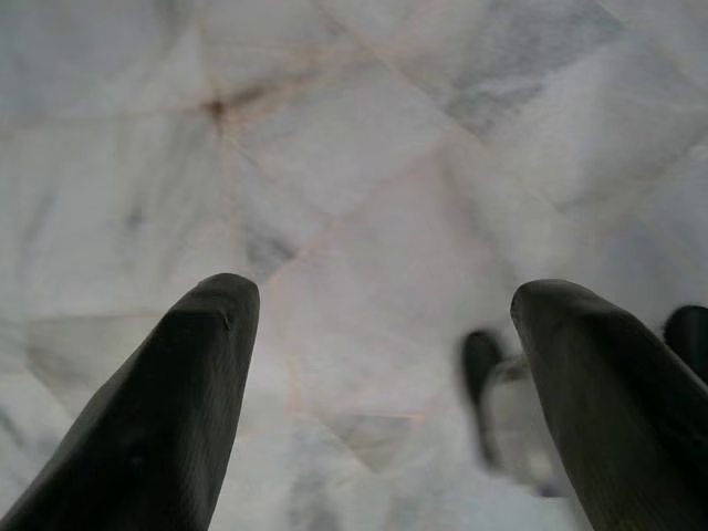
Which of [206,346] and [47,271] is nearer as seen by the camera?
[206,346]

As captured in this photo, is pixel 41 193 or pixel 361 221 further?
pixel 41 193

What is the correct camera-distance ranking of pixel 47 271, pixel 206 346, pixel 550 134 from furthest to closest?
pixel 47 271 > pixel 550 134 > pixel 206 346

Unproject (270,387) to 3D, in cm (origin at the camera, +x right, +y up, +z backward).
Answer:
(-12.7, -17.8, -66.1)

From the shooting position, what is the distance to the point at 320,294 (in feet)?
2.13

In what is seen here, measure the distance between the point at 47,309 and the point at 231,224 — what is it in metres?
0.41

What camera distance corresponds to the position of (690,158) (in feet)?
1.92

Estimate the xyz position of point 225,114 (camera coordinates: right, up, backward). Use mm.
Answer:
(-200, 230, -682)

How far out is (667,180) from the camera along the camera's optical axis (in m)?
0.59

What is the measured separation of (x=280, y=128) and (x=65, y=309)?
496 millimetres

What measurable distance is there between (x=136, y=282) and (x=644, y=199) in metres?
0.75

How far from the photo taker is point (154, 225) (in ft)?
2.35

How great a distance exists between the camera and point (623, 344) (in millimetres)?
67

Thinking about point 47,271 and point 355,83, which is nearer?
point 355,83

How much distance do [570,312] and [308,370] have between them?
600 millimetres

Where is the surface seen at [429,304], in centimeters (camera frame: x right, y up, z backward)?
(10.0, -5.3, -62.5)

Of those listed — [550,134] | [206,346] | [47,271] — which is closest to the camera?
[206,346]

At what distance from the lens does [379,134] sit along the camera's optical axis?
0.63m

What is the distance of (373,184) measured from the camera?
63.6 cm

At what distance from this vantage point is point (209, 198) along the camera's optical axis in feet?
2.23

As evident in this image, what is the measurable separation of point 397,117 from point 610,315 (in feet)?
1.96

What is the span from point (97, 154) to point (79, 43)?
9.08 inches

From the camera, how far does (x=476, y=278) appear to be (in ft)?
2.02
